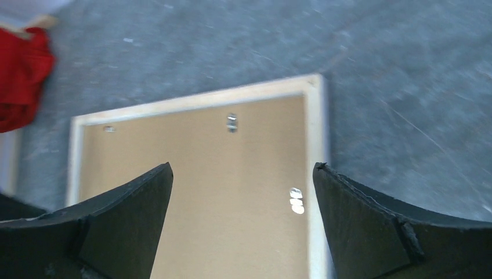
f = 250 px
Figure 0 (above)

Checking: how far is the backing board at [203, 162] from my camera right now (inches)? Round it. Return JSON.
{"estimate_in": 12}
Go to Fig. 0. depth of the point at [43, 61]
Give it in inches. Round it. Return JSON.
{"estimate_in": 21}
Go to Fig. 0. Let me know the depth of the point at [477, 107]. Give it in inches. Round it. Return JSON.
{"estimate_in": 7}
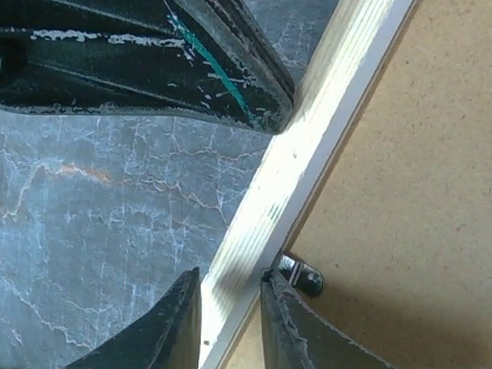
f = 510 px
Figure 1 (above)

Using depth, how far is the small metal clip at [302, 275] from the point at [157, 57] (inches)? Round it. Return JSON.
{"estimate_in": 3}
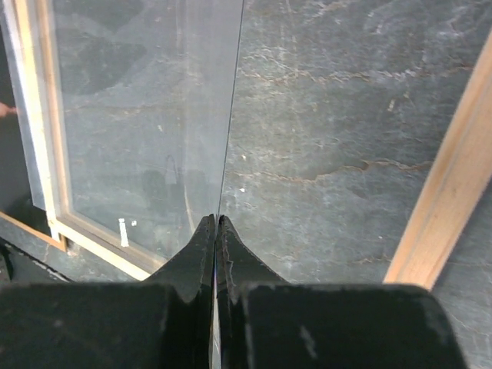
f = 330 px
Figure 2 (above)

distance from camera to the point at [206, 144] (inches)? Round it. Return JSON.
{"estimate_in": 9}
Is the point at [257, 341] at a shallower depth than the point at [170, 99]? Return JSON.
{"estimate": true}
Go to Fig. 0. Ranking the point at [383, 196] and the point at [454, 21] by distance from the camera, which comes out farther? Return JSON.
{"estimate": "point at [454, 21]"}
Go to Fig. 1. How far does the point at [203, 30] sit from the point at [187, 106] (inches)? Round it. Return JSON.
{"estimate_in": 1}
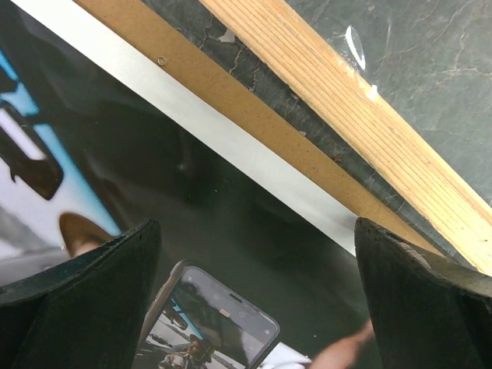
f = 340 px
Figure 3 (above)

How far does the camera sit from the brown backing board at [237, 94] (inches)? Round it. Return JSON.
{"estimate_in": 6}
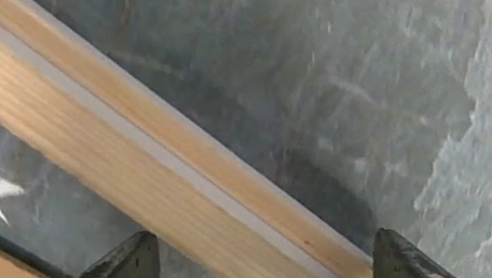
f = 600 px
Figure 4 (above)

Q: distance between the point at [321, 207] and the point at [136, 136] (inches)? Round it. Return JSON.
{"estimate_in": 2}
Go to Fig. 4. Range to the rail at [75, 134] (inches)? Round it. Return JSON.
{"estimate_in": 5}
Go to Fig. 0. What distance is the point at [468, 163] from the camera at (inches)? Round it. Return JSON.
{"estimate_in": 7}
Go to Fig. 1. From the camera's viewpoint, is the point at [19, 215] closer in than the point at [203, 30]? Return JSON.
{"estimate": false}
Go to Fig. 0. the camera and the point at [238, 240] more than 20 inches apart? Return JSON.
{"estimate": false}
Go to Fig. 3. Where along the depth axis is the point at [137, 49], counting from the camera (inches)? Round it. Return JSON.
{"estimate_in": 6}
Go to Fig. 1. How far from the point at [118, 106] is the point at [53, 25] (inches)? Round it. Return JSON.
{"estimate_in": 1}
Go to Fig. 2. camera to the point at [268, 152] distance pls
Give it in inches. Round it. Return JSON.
{"estimate_in": 8}
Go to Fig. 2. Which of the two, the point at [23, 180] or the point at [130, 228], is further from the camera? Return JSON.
{"estimate": "point at [23, 180]"}
